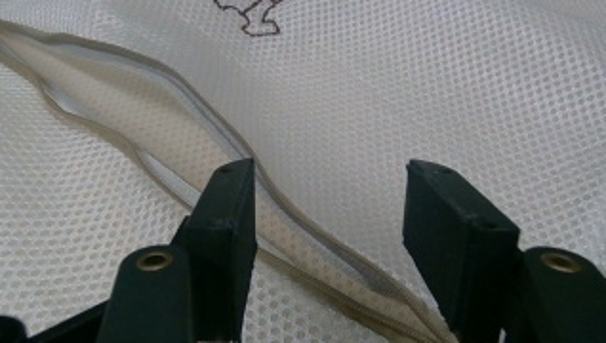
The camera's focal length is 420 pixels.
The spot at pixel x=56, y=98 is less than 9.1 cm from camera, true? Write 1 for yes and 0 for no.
0
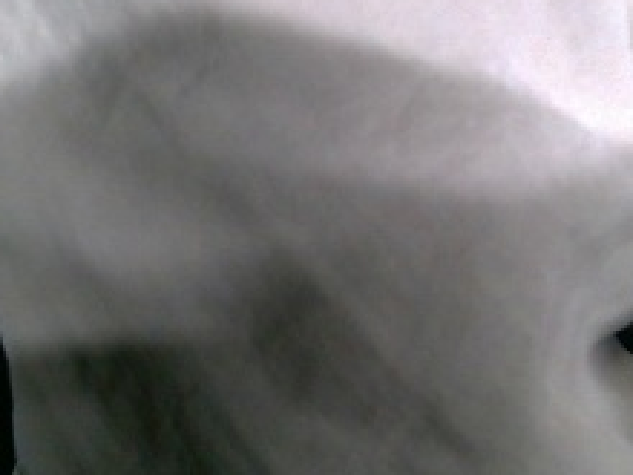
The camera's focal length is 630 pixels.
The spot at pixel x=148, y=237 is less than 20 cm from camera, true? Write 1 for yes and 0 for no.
1
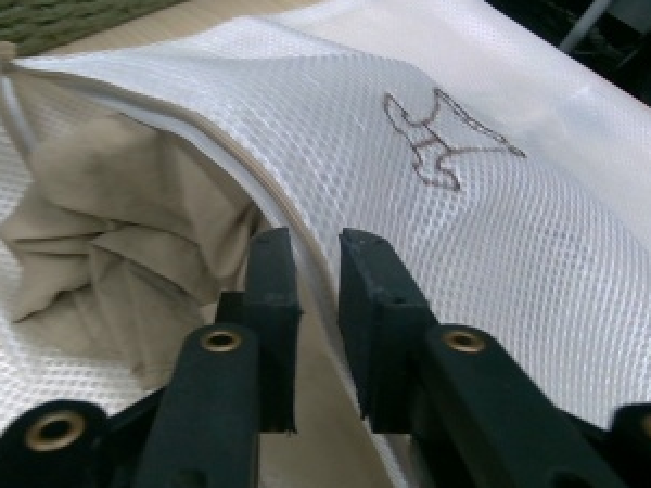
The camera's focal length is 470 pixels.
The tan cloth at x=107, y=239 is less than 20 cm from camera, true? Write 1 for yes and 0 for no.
1
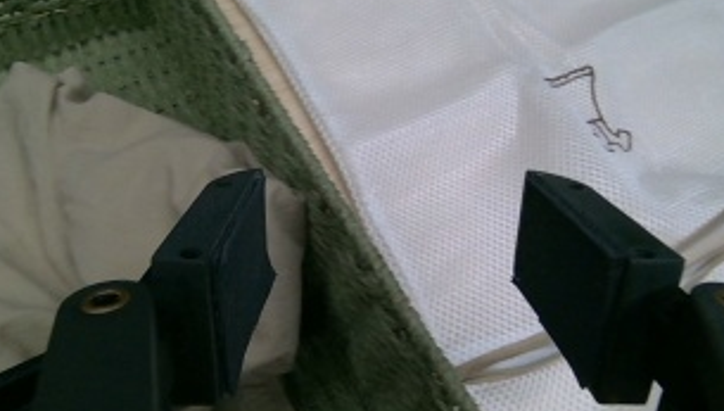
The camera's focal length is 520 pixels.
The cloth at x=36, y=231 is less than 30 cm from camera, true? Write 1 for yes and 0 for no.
1
